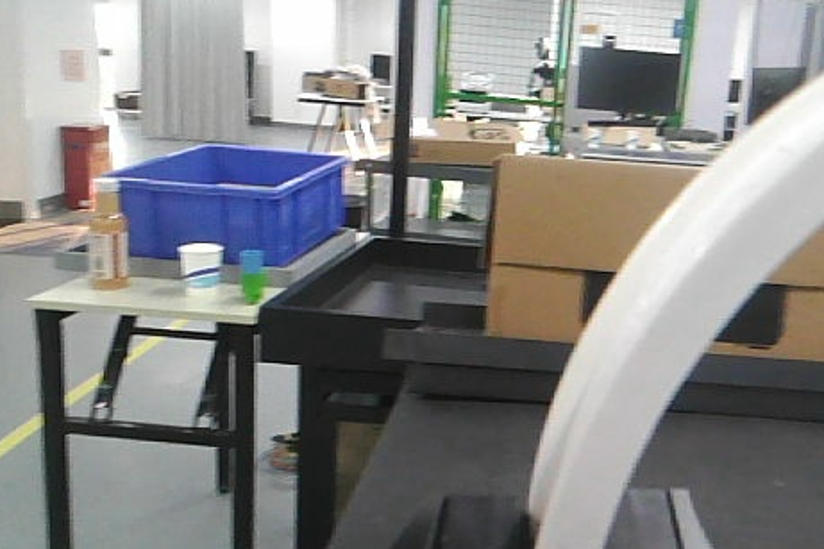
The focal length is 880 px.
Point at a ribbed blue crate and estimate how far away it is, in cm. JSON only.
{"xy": [276, 202], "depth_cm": 163.2}
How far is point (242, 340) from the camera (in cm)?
148.6
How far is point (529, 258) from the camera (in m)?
1.06
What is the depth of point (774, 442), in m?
1.02
